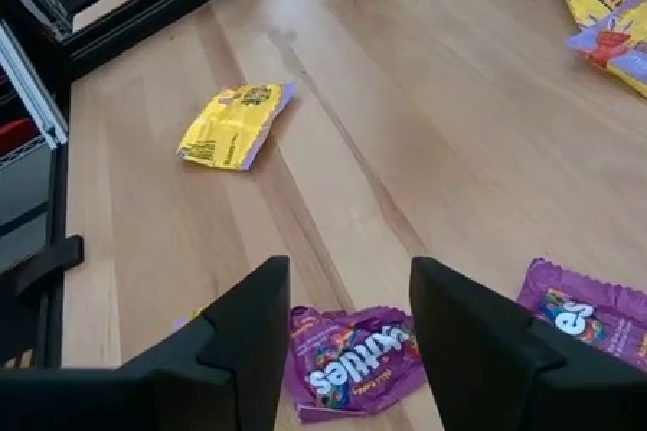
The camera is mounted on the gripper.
In the wrist camera view, aligning the jaws with the purple packet at (353, 368) takes a move of 10 millimetres right and 95 millimetres down.
The forward distance from the fingertips along the tool axis to the small yellow packet at (228, 131) is 245 millimetres.
Projected onto the approach axis, the distance from the fingertips to the purple packet at (353, 368) comes to 75 millimetres.
For the fingers to line up with the small yellow packet at (228, 131), the hand should shift 70 millimetres left.
